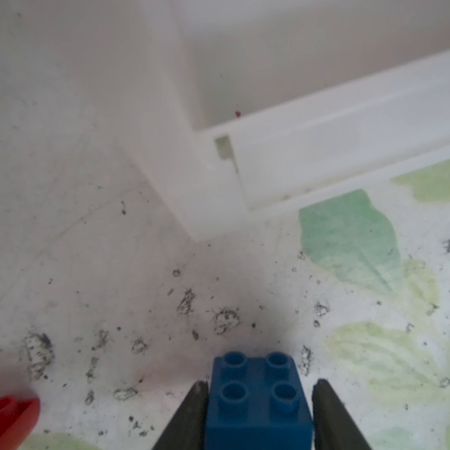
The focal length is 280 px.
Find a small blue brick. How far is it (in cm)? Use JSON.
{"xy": [259, 422], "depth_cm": 7.7}
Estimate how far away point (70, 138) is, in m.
0.090
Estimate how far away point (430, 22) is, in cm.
9.0
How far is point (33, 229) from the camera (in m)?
0.094
